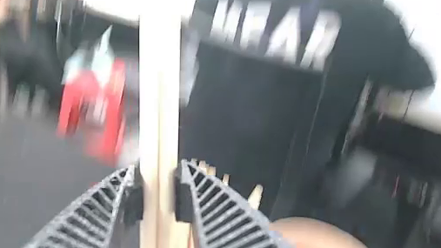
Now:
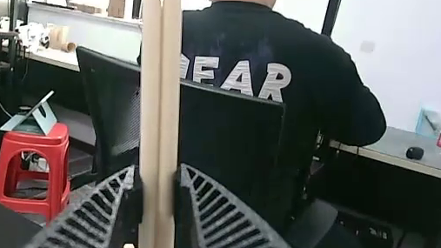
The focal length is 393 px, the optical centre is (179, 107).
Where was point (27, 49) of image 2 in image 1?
[83, 2]
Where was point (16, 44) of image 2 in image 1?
out of view
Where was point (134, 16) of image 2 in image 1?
out of view
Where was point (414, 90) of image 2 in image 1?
out of view
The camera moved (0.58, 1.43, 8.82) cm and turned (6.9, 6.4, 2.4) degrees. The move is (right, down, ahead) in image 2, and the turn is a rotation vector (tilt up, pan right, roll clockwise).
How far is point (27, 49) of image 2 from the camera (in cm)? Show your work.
Same point in image 1: (83, 2)
Lens distortion: small
Without the rotation = (83, 2) rotated by (-6.9, -6.4, -2.4) degrees = (34, 54)
Disparity in x = 34 - 27 = 7 px, too small to triangulate
Depth by eye ≈ 191.1 cm
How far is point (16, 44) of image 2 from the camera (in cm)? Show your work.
Same point in image 1: out of view, so can't triangulate
Depth by eye ≈ 183.1 cm
